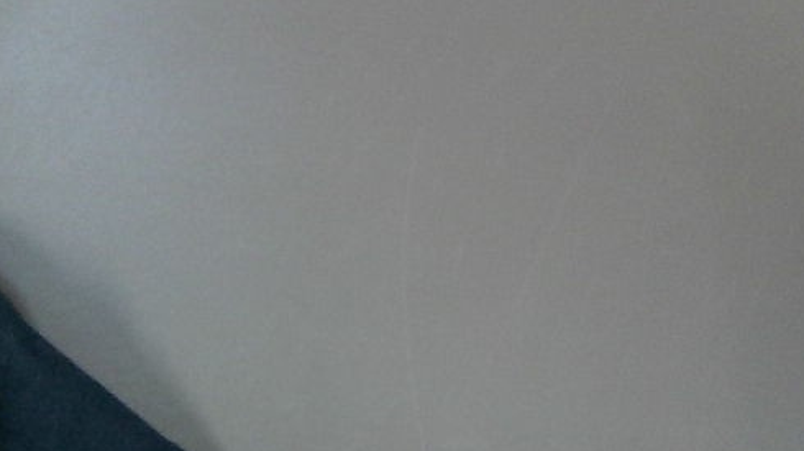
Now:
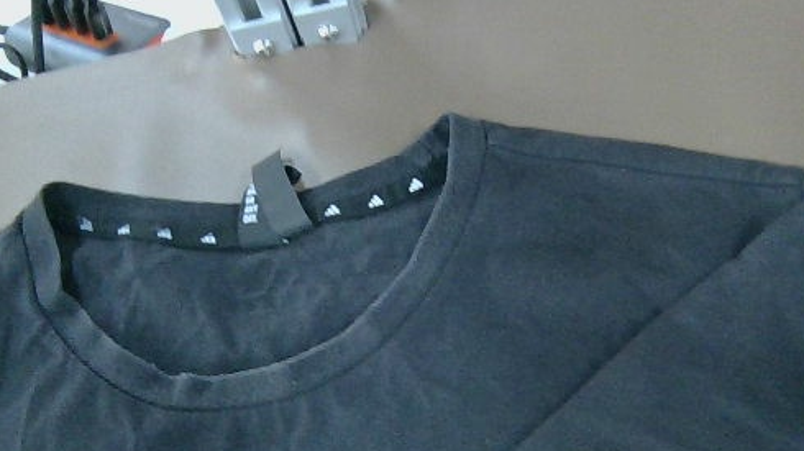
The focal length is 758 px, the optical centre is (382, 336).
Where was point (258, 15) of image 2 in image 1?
out of view
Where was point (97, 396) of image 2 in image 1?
out of view
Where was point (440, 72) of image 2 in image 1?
out of view
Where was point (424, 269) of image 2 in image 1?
out of view
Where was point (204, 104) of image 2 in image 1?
out of view
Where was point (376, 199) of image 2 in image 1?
out of view
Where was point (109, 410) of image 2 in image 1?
out of view
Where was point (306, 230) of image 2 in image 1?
out of view
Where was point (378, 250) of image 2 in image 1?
out of view
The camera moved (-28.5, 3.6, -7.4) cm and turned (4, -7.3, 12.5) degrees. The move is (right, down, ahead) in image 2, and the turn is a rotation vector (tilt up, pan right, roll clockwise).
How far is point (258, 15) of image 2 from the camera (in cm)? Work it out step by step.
Same point in image 1: out of view, so can't triangulate
Depth ≈ 41.5 cm
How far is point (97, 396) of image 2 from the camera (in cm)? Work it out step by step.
Same point in image 1: out of view, so can't triangulate
Depth ≈ 34.4 cm
